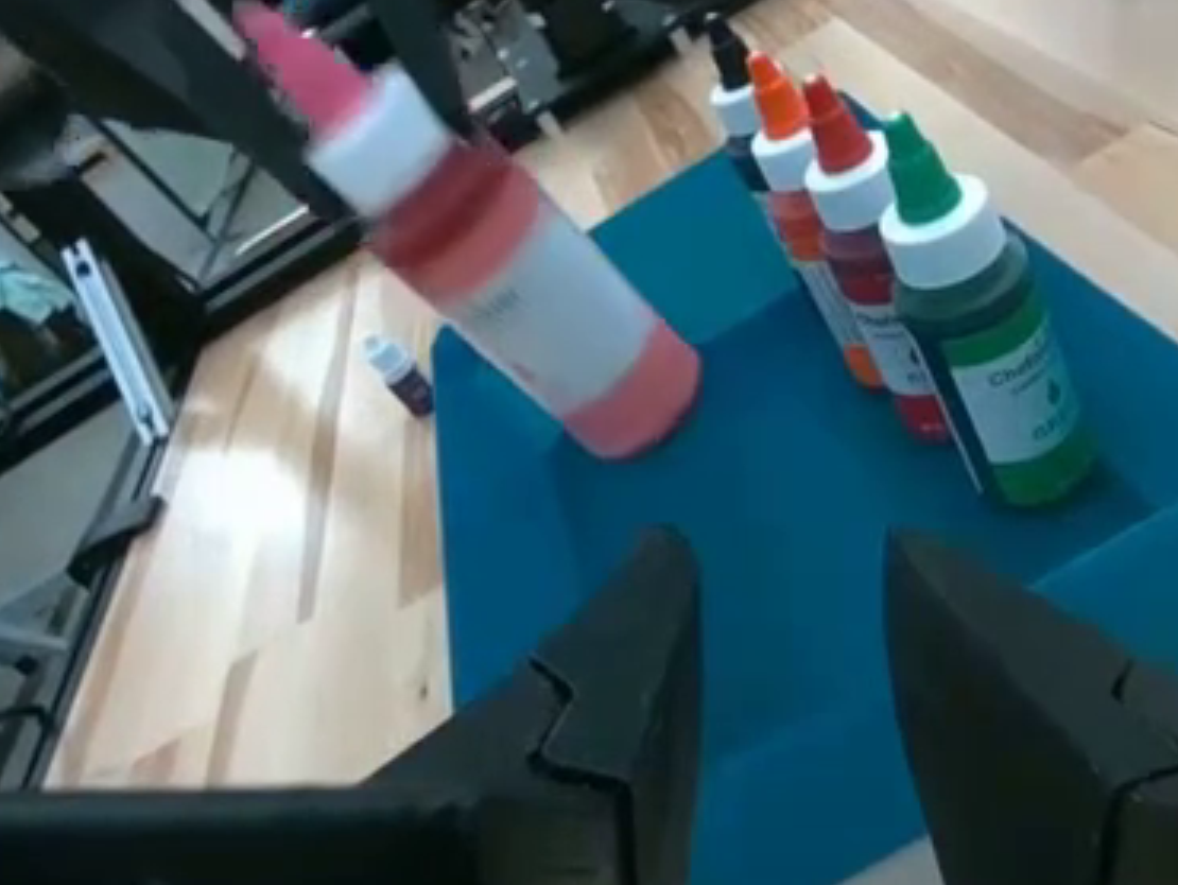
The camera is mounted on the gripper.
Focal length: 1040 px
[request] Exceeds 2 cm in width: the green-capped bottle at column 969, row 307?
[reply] Yes.
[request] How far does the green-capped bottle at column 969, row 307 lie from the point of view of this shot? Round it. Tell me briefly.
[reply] Around 25 cm.
